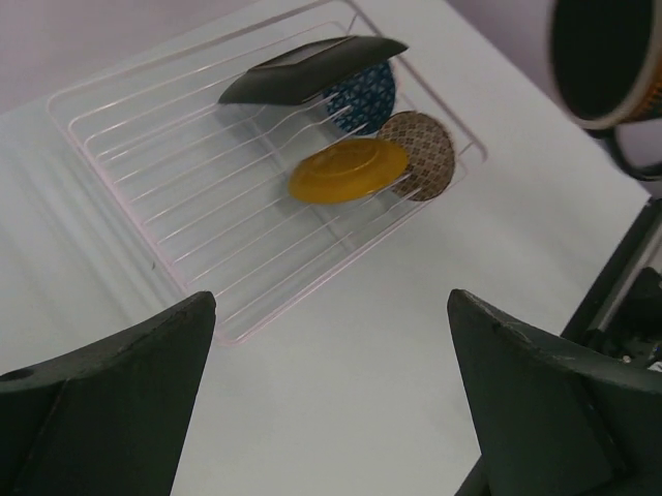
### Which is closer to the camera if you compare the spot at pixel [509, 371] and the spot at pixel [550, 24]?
The spot at pixel [509, 371]

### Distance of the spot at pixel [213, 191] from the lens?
519 mm

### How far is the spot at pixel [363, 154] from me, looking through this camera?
482 mm

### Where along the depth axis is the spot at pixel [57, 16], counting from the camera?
447 mm

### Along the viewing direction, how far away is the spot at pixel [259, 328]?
466 mm

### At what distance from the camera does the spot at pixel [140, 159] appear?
508 mm

